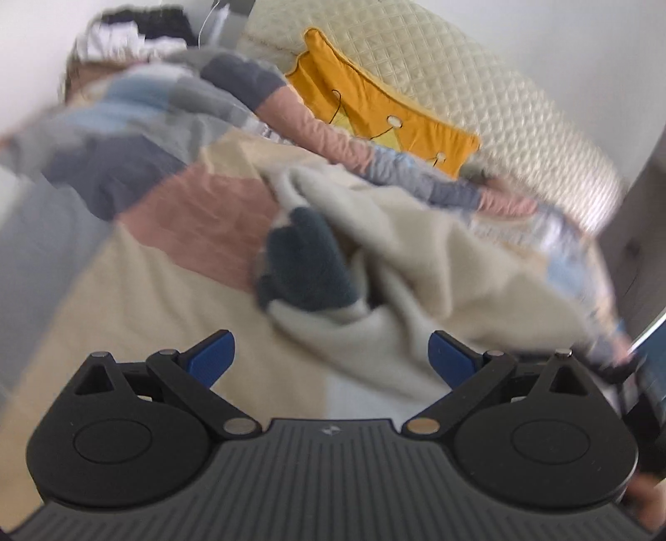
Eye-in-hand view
Please report the distance between the lens and the quilted cream headboard at (478, 83). approximately 34.3 inches
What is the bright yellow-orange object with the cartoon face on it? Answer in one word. Pillow
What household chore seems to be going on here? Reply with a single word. Bedmaking
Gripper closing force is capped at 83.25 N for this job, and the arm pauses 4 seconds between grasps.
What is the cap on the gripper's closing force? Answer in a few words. 83.25 N
Along the viewing direction, how far away is the orange cushion at (387, 108)? approximately 32.3 inches
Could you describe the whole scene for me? A dark two-fingered gripper with blue pads on its fingertips is held over a bed with patchwork-patterned bedding in beige, pink, blue and grey. A crumpled cream blanket with a dark blue-grey patch lies in the middle. Behind it are a bright yellow-orange item with a cartoon face and a padded, quilted cream headboard.
